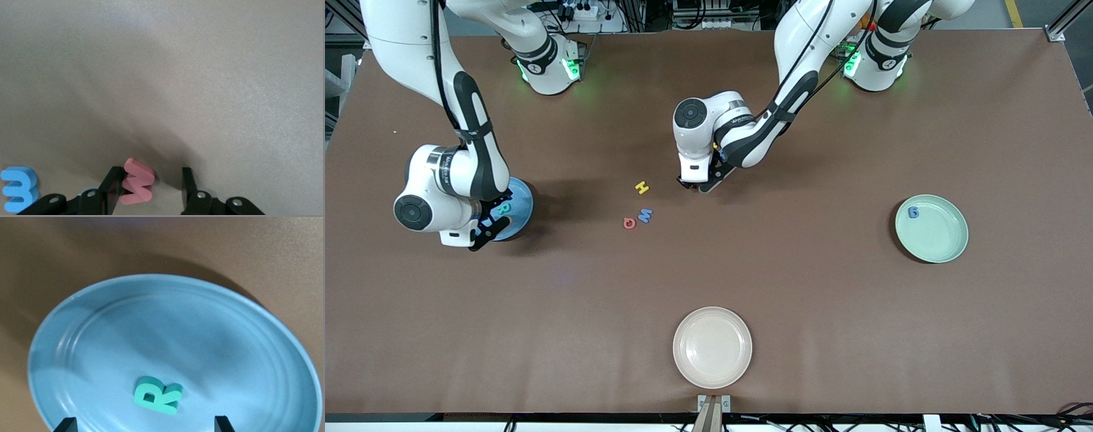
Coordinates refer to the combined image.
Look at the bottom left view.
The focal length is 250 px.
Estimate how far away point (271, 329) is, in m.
0.136
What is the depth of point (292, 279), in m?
0.137
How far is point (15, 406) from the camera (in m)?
0.236
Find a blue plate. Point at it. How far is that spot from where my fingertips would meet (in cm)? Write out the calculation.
Where the fingertips would meet: pixel (146, 421), depth ≈ 16.4 cm
Blue plate: pixel (84, 336), depth ≈ 17.0 cm
Forward = object depth - fingertip depth = 17.0 - 16.4 = 0.6 cm
Right of the fingertips ≈ -4.3 cm
Down from the fingertips ≈ -5.6 cm
Distance = √(forward² + right² + down²) = √(0.6² + (-4.3)² + (-5.6)²) = 7.1 cm
